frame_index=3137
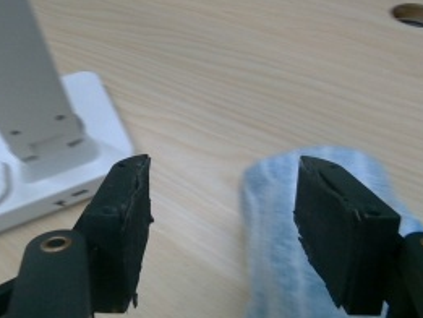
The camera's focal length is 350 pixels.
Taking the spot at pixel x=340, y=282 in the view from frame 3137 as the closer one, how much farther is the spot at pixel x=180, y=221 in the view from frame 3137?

~5.0 in

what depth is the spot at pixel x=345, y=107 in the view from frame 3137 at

~10.4 in

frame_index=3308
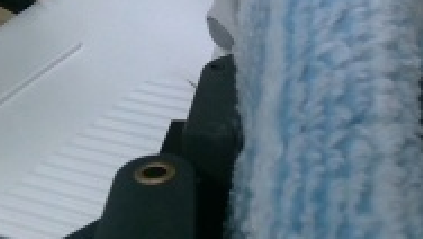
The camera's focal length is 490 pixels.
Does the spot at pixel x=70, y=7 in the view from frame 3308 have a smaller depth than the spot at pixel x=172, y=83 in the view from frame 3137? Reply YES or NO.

YES

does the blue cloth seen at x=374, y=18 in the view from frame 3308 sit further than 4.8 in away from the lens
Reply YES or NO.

NO

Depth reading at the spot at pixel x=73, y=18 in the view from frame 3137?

~14.5 in

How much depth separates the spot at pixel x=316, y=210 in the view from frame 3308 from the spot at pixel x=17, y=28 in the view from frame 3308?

~5.3 in

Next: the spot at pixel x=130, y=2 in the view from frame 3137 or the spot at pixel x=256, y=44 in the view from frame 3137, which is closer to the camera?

The spot at pixel x=256, y=44 in the view from frame 3137

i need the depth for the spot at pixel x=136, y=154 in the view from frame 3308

~5.9 in

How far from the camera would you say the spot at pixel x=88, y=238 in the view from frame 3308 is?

~2.9 in

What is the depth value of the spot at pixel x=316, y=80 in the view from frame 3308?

~2.8 in

